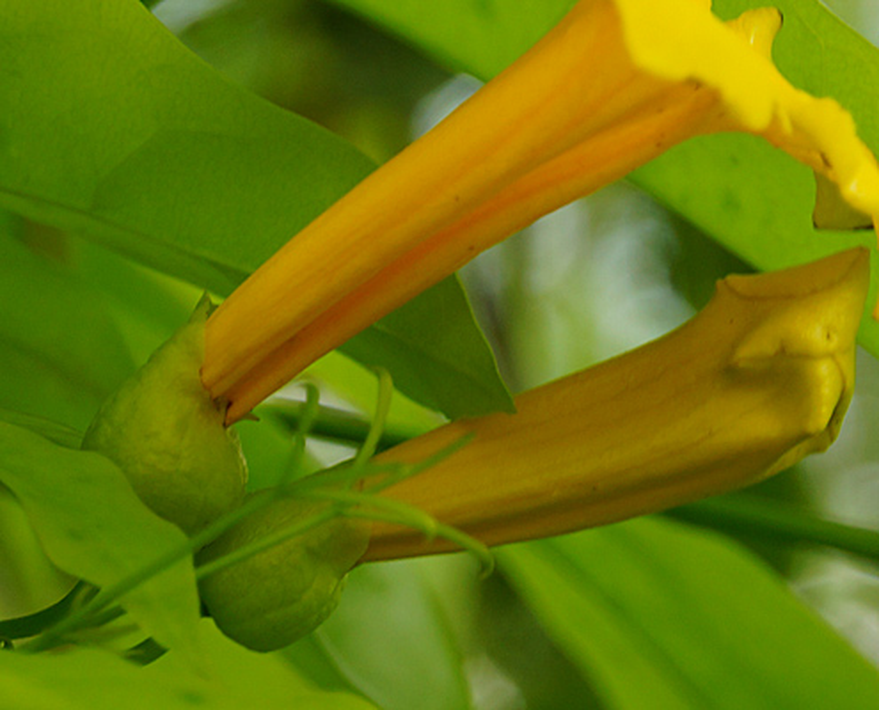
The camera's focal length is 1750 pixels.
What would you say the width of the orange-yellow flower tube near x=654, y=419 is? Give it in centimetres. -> 1.3
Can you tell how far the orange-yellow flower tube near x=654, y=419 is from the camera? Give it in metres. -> 0.147
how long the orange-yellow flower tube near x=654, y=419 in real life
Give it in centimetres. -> 4.5
